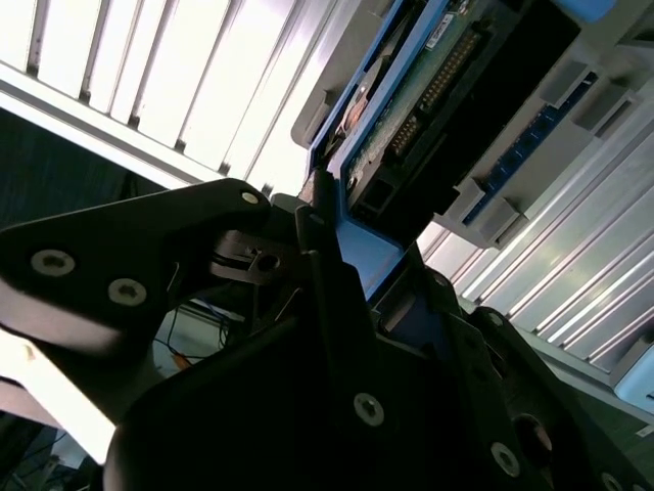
[request] depth from camera for the slatted table near [204, 71]
[reply] 30.4 cm
[request] depth from camera for the disk near [419, 103]
[reply] 11.5 cm
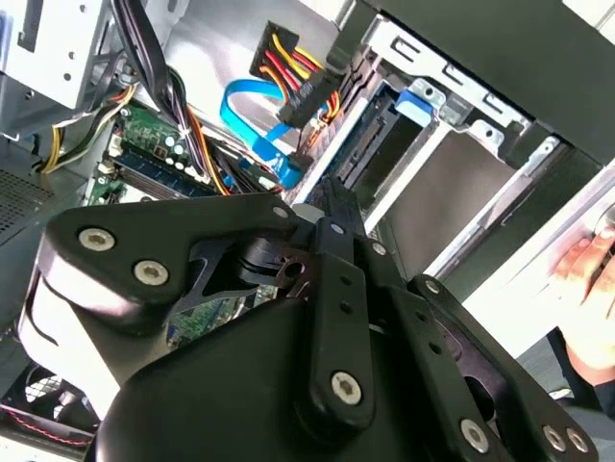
[request] depth from camera for the power plug near [299, 72]
[reply] 15.3 cm
[request] depth from camera for the spot at [70, 323]
[reply] 7.0 cm
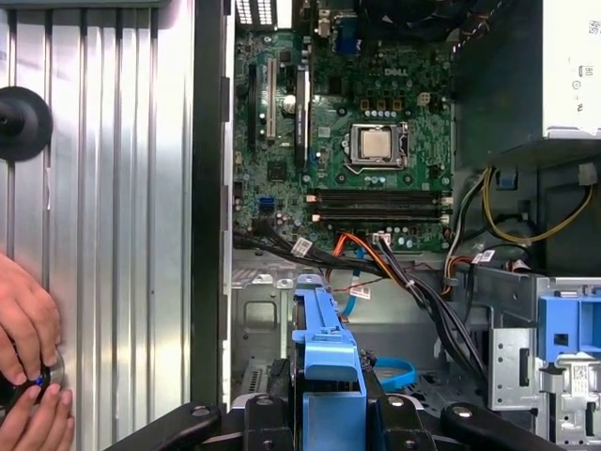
[request] depth from camera for the disk near [324, 343]
[reply] 14.0 cm
[request] depth from camera for the spot at [18, 203]
[reply] 41.9 cm
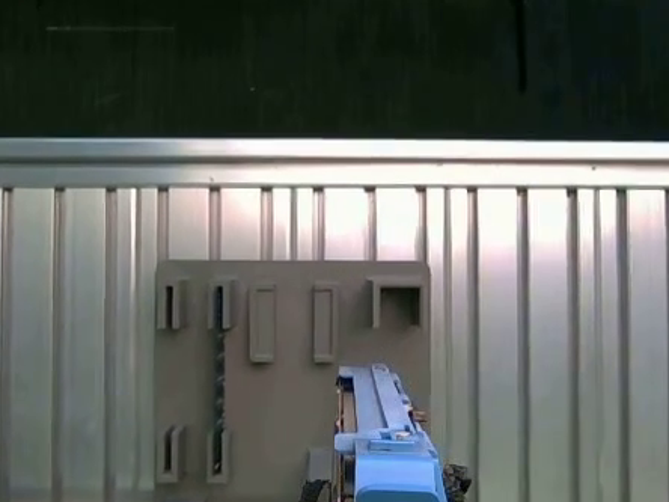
[request] depth from camera for the disk near [383, 454]
[reply] 13.7 cm
[request] depth from camera for the grey holder plate near [293, 371]
[reply] 44.5 cm
